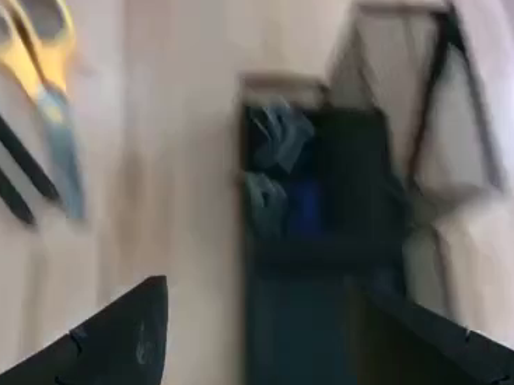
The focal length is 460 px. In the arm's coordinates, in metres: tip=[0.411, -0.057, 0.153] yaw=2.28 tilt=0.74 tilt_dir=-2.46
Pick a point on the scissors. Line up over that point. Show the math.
Scissors: pixel (18, 34)
Where the gripper would land: (233, 361)
Gap right in the image ~ -0.150 m
Gap up in the image ~ 0.217 m
Image right, in the arm's axes = (cos(yaw), sin(yaw)) = (cos(2.28), sin(2.28)) = (-0.651, 0.759)
Image up, in the arm's axes = (-sin(yaw), cos(yaw)) = (-0.759, -0.651)
Move = gap right * image right + gap up * image up = -0.150 * (-0.651, 0.759) + 0.217 * (-0.759, -0.651) = (-0.067, -0.255) m
New position = tip + move = (0.411, -0.057) + (-0.067, -0.255) = (0.344, -0.312) m
Length of the move = sqrt((-0.067)**2 + (-0.255)**2) = 0.264 m
Lined up before the move (within 0.02 m)? 0.264 >= 0.02, so no
